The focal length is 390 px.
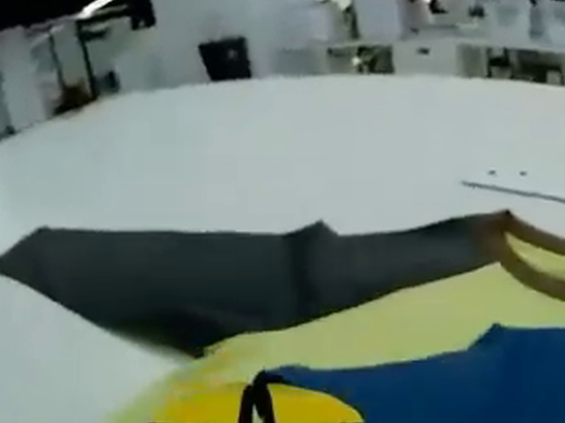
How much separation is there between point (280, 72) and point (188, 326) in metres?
2.83

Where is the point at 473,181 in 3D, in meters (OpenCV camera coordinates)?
(0.183, -0.029, 0.341)

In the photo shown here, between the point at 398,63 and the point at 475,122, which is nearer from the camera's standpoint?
the point at 475,122

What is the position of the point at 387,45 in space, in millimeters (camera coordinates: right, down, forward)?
(635, -988, 2119)

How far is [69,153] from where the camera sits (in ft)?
2.43

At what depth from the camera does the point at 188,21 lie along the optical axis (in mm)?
2786

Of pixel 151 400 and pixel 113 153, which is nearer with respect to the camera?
pixel 151 400

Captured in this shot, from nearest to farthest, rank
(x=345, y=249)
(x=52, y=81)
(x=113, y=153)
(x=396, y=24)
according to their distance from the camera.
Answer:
1. (x=345, y=249)
2. (x=113, y=153)
3. (x=396, y=24)
4. (x=52, y=81)

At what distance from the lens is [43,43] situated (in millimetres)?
5544

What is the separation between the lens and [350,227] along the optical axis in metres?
0.30

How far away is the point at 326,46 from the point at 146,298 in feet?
7.78

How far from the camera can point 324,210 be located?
336mm

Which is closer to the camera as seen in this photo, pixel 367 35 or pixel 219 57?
pixel 367 35

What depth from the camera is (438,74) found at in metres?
2.01

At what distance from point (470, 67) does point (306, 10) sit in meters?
1.13

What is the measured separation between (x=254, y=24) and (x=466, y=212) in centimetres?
264.2

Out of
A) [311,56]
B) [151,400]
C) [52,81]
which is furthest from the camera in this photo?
[52,81]

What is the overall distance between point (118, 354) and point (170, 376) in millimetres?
43

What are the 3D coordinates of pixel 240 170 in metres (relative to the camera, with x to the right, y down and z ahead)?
(-0.050, -0.049, 0.456)

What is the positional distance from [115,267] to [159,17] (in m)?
3.28

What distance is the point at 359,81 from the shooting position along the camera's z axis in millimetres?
899

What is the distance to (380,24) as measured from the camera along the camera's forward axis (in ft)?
7.04

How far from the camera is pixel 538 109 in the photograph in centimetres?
53.8
